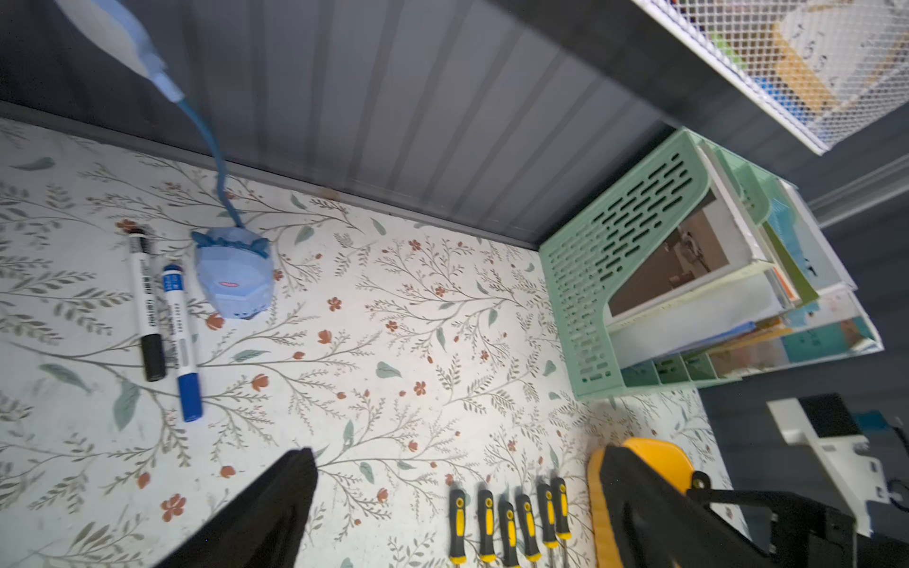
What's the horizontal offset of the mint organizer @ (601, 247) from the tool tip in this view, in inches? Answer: Right 8.5 in.
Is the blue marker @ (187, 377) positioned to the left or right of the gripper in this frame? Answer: Left.
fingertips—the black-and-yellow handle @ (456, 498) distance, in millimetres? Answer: 301 mm.
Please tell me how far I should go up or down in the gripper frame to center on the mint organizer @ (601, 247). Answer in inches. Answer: Down 3.1 in.
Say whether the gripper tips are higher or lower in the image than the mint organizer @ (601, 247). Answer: Lower.
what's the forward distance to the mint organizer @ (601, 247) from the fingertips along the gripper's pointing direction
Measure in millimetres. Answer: 375 mm.
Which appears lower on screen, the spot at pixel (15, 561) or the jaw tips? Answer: The spot at pixel (15, 561).
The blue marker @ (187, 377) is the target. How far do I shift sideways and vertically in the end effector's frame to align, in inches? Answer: Left 9.3 in, down 4.3 in.
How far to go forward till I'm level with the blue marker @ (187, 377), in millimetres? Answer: 154 mm.
